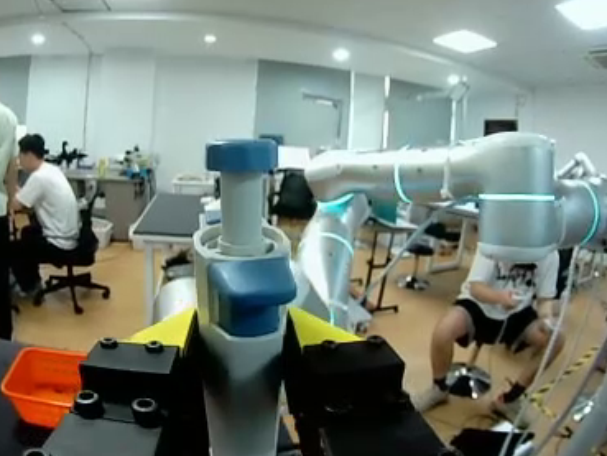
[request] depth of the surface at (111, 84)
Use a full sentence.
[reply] From the viewpoint of this photo, the surface at (111, 84) is 424.2 cm away.
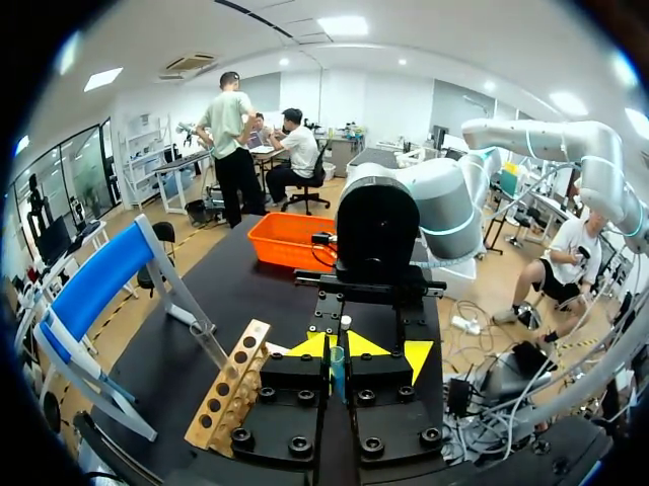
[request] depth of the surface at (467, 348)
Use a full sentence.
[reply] From the viewpoint of this photo, the surface at (467, 348) is 113.8 cm away.
